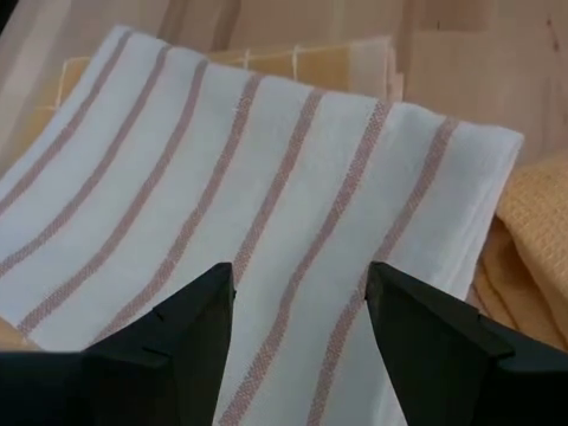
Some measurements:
the point at (x=359, y=20) depth estimate (cm):
25
dist the point at (x=529, y=99) to the point at (x=13, y=104) (cm):
33
the point at (x=529, y=99) range from camera (cm):
22
closer: the point at (x=479, y=81) or the point at (x=4, y=264):
point at (x=4, y=264)
the point at (x=13, y=104) distance from lens (cm):
26
camera range to the point at (x=543, y=291) (cm):
16
the point at (x=272, y=331) → the point at (x=359, y=20) length (cm):
20
Euclidean distance the point at (x=479, y=81) to the point at (x=543, y=291) (cm):
13
